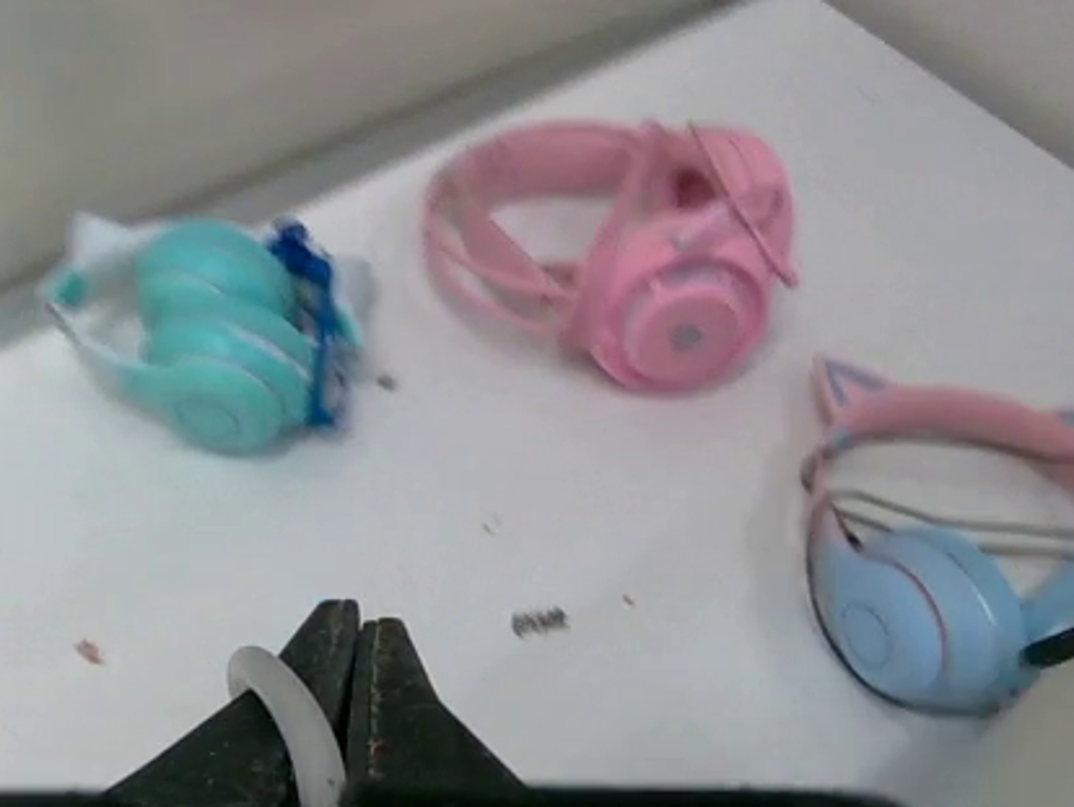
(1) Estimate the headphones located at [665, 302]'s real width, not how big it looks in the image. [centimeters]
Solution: 20.9cm
